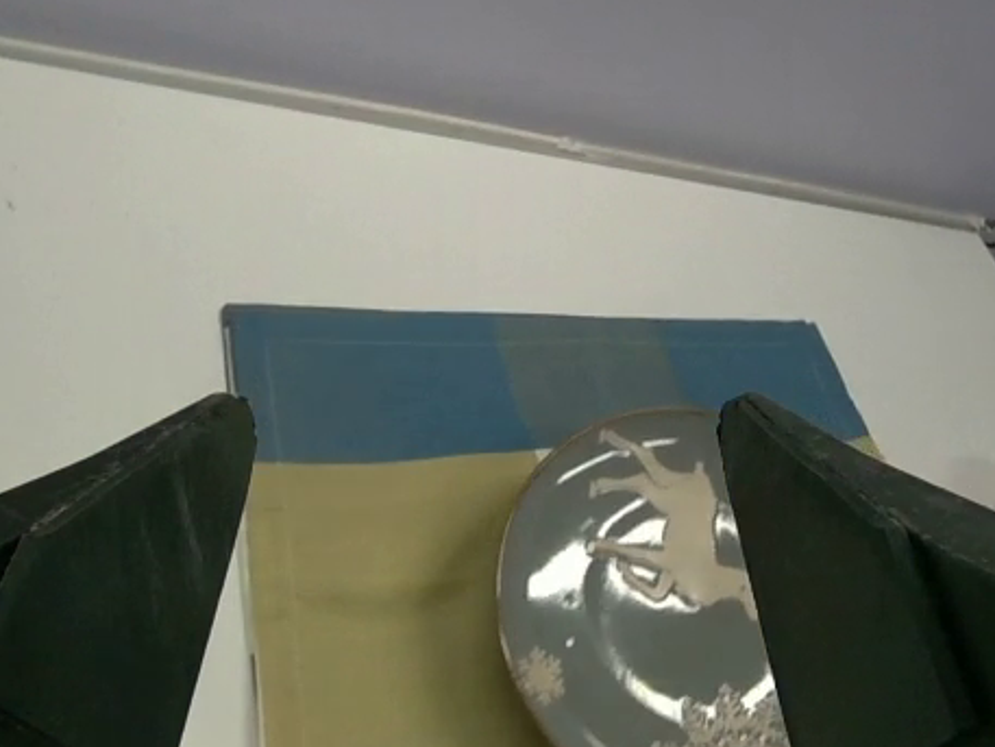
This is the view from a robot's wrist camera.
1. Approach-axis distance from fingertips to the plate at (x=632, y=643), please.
about 2.1in
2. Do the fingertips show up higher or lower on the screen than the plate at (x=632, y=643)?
higher
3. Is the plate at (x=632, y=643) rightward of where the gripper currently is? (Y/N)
Y
